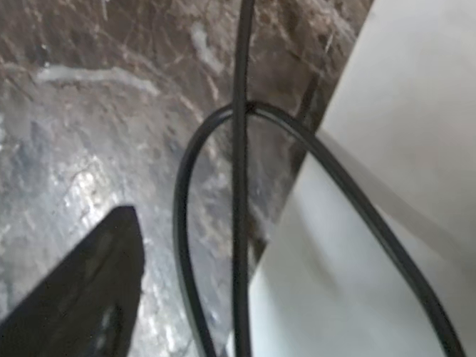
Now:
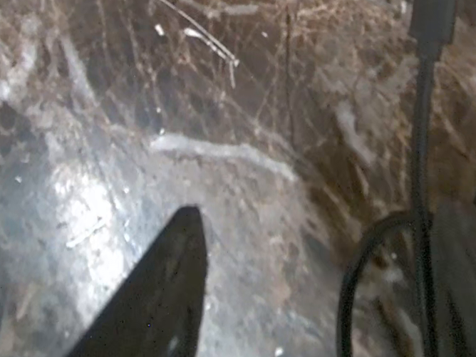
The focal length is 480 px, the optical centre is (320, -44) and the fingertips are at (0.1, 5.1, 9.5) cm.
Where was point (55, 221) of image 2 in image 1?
out of view
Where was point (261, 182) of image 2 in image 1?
[129, 98]
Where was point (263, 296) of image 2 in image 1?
[132, 195]
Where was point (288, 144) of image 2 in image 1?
[152, 63]
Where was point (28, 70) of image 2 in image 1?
out of view
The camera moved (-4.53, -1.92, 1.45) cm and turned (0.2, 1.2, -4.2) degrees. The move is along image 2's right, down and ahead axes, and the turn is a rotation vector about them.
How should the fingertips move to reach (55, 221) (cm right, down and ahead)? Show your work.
Same point in image 1: out of view, so can't triangulate
Depth by eye: about 13.0 cm
Right of the camera: about -7.2 cm
Down from the camera: about 6.7 cm
From the fingertips = (right, down, depth) - fingertips = (-7.2, 6.7, 13.0) - (0.1, 5.1, 9.5) = (-7.3, 1.6, 3.5) cm
Would the fingertips close on that exact spot? no
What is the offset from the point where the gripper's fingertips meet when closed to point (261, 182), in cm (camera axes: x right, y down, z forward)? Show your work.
Same point in image 1: (129, 98)
Lens distortion: small
With the camera's turn undone = (129, 98) rotated by (-0.2, -1.2, 4.2) degrees = (107, 86)
Shift in x = 107 - 261 = -154 px
Pixels from centre = 107 - 320 = -213 px
Depth = (focal length * move right - pixels from centre * move ahead) / shift = (480 * (-4.53) - (-213) * 1.45) / (-154) = (-2174.4 - (-308.85)) / (-154) = -1865.55 / (-154) = 12.1 cm
Right of the camera: about -1.5 cm
Down from the camera: about 5.3 cm
From the fingertips = (right, down, depth) - fingertips = (-1.5, 5.3, 12.1) - (0.1, 5.1, 9.5) = (-1.6, 0.2, 2.6) cm
Would the fingertips close on that exact spot? no
